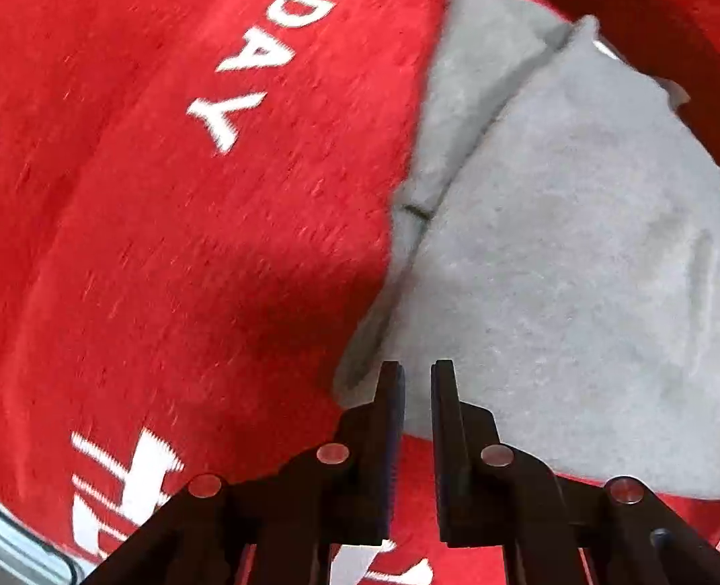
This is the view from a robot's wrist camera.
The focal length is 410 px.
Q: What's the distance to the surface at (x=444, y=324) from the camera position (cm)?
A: 17.6
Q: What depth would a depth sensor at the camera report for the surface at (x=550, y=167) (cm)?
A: 19.5
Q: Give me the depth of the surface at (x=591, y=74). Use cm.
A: 21.6
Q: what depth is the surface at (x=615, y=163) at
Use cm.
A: 21.3
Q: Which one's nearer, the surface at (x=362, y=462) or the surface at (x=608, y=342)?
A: surface at (x=362, y=462)
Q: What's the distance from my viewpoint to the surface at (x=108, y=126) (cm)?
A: 17.6
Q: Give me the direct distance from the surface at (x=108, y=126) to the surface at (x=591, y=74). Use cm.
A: 29.6
